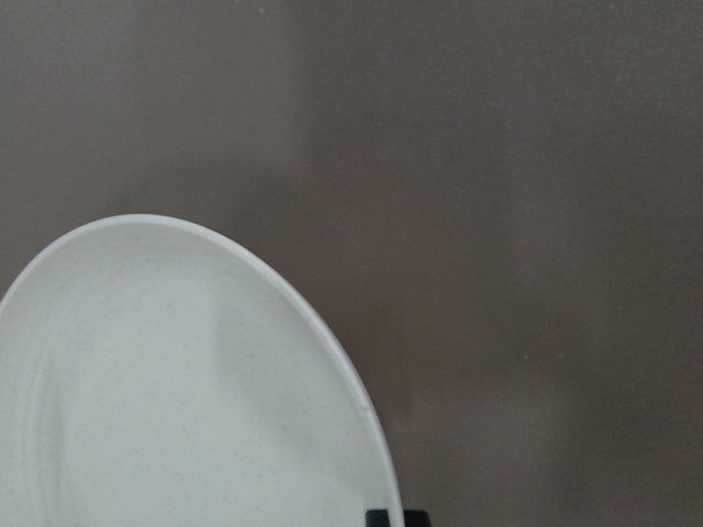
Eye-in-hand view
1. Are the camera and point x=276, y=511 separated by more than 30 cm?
Nope.
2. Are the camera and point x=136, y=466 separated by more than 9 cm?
Yep.
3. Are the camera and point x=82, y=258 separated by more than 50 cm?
Nope.
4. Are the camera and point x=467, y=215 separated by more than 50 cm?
Nope.
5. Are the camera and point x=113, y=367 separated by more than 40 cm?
Nope.
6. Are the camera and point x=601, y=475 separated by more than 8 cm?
Yep.
